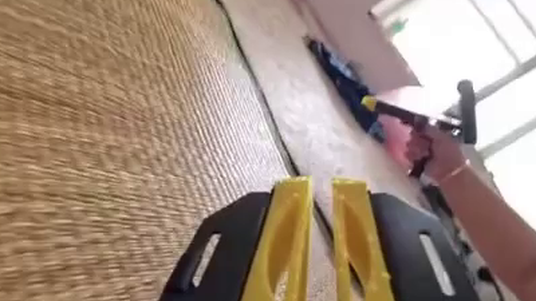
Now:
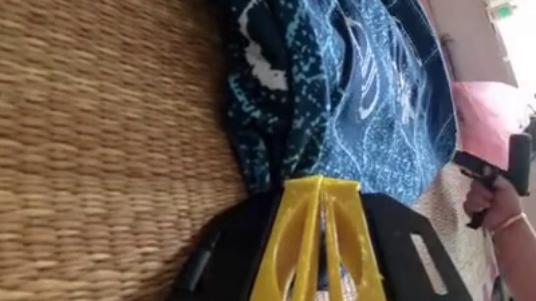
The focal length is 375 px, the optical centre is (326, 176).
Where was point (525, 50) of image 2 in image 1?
[425, 53]
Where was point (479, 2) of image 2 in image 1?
[373, 25]
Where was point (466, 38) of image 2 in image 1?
[369, 59]
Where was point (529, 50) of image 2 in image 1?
[430, 50]
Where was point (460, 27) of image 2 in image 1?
[361, 52]
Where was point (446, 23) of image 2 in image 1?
[349, 52]
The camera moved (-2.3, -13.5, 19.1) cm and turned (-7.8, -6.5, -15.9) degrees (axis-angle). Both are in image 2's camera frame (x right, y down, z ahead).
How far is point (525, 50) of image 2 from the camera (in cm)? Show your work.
Match in image 1: (425, 53)
Lens distortion: too large to triangulate
Depth ≈ 240.0 cm
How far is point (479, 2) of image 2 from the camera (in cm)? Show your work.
Match in image 1: (373, 25)
Lens distortion: too large to triangulate
Depth ≈ 234.9 cm
